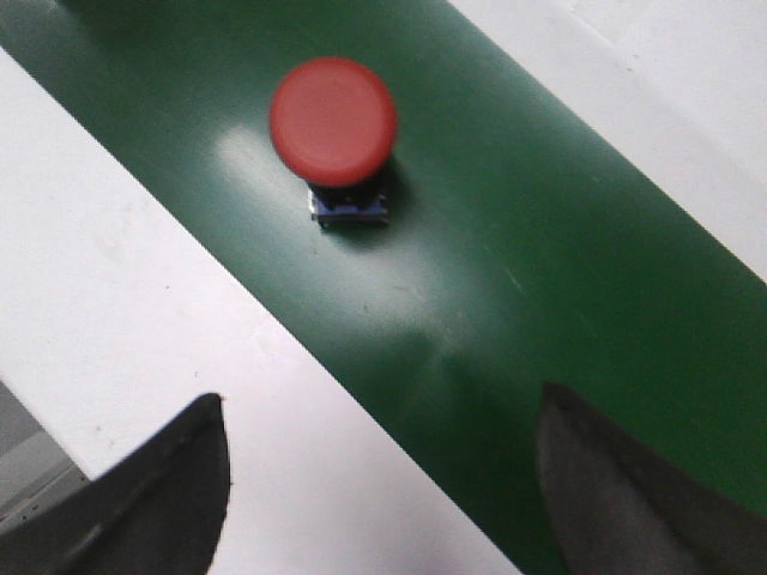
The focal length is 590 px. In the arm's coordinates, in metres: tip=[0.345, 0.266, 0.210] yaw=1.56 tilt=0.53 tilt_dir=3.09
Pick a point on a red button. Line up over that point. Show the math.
Red button: pixel (331, 114)
Going straight down, the gripper lands at: (386, 404)
Error right in the picture ≈ -0.016 m
Error up in the picture ≈ 0.089 m
Picture right, in the arm's axes = (cos(yaw), sin(yaw)) = (cos(1.56), sin(1.56)) = (0.011, 1.000)
Picture up, in the arm's axes = (-sin(yaw), cos(yaw)) = (-1.000, 0.011)
Move = error right × picture right + error up × picture up = -0.016 × (0.011, 1.000) + 0.089 × (-1.000, 0.011) = (-0.089, -0.015) m
Target = tip + move = (0.345, 0.266) + (-0.089, -0.015) = (0.256, 0.251) m
Distance to move = √((-0.089)² + (-0.015)²) = 0.090 m
Already lined up (within 0.02 m)? 0.090 ≥ 0.02, so no
